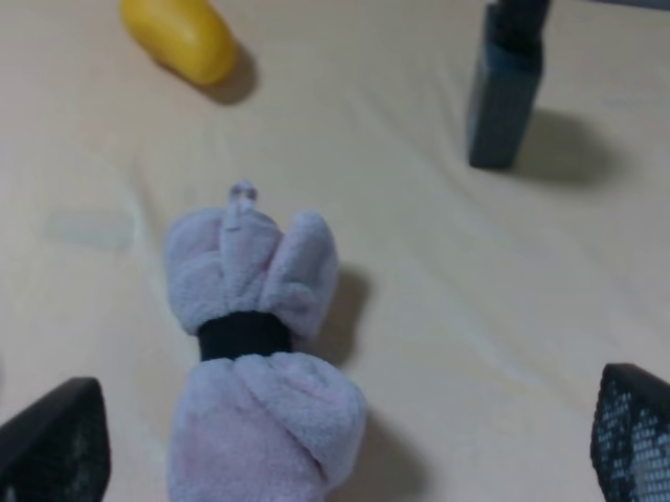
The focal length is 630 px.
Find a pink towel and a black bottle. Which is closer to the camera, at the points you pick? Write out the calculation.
Pink towel: pixel (268, 428), depth ≈ 32.1 cm
Black bottle: pixel (510, 65), depth ≈ 38.4 cm
Depths: 32.1 < 38.4
Answer: pink towel
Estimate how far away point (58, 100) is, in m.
0.52
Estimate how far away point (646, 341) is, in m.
0.40
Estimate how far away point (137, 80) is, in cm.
52.7
